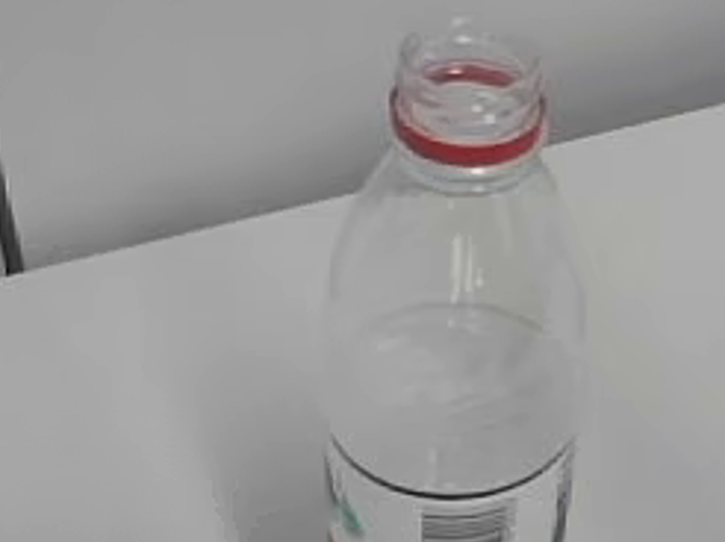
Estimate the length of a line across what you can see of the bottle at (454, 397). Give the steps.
True size ≈ 5.8 cm
Edges: (322, 397), (576, 397)
Size in pixels = 576 - 322 = 254 px
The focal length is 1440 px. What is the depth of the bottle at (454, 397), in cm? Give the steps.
Distance = focal length * true size / size in pixels = 1440 * 5.8 / 254 = 32.9 cm
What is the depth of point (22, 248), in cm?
58.6
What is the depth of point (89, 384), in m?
0.519
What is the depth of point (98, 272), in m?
0.568
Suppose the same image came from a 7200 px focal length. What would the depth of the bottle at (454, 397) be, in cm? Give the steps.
Distance = focal length * true size / size in pixels = 7200 * 5.8 / 254 = 164.4 cm
